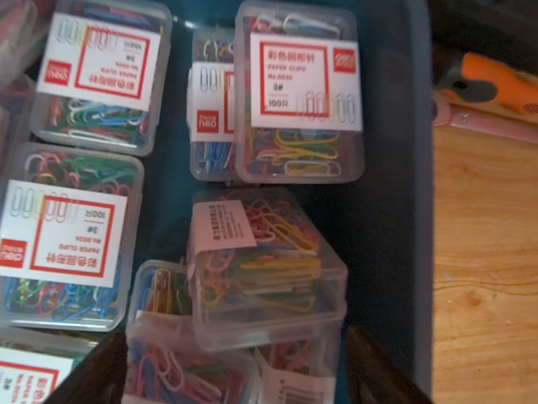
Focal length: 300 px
In the gripper frame, the vertical correction needed to align with the orange-handled screwdriver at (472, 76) is 5.9 cm up.
The arm's lateral step to align the jaws with the orange-handled screwdriver is 12.9 cm to the right.
Looking down the gripper's axis, the fingertips are behind the orange-handled screwdriver by 11.1 cm.
